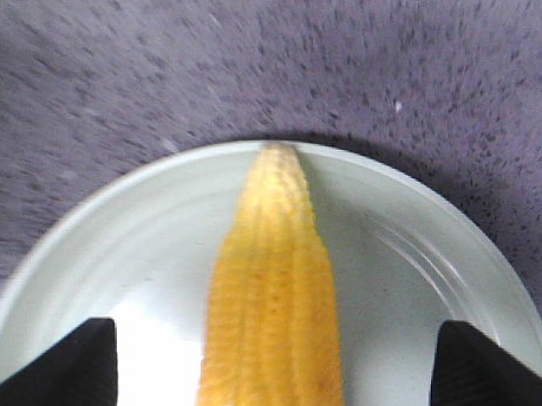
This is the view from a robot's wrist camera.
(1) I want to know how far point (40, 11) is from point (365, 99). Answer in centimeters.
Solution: About 12.5 cm.
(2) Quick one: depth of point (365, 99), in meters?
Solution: Point (365, 99) sits about 0.223 m away.
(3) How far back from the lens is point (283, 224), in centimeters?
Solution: 18.0 cm or so.
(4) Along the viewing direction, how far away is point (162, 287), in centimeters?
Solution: It's 21.1 cm away.
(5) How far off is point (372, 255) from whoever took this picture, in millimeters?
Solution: 210 mm or so.
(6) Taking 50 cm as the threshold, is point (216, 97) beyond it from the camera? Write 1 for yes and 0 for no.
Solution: 0
